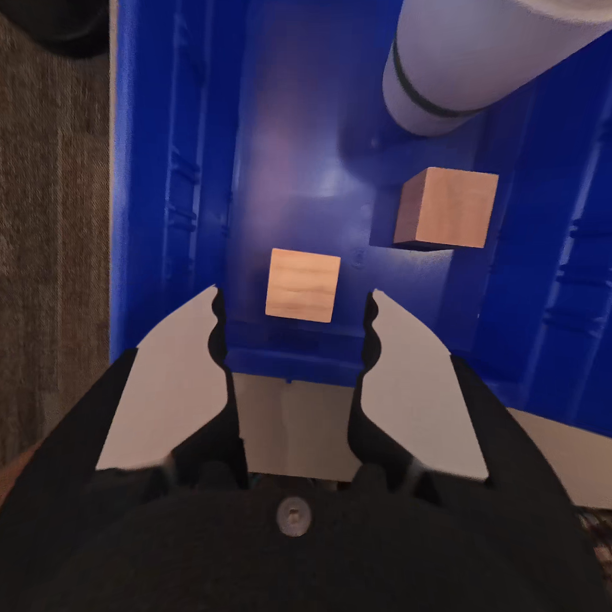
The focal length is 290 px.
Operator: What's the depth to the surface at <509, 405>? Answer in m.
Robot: ~0.172m
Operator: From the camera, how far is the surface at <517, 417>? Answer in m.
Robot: ~0.230m
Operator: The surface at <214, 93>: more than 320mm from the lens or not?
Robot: no
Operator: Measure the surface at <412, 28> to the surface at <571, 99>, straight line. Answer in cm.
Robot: ~10.6cm
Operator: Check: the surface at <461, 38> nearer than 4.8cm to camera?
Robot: no
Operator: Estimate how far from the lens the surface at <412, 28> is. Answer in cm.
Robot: ~13.0cm
